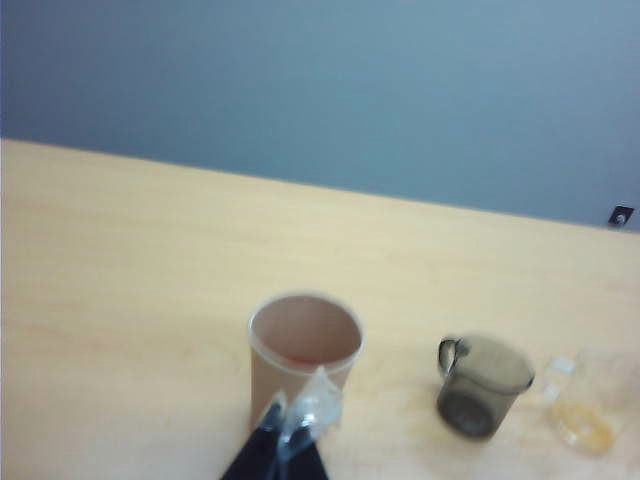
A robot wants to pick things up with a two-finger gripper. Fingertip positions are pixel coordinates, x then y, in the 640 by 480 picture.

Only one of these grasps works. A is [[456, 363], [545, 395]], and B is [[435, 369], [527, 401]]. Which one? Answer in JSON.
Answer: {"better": "B", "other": "finger_hits_object"}

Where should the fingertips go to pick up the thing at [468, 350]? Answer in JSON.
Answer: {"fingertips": [[430, 357], [532, 414]]}

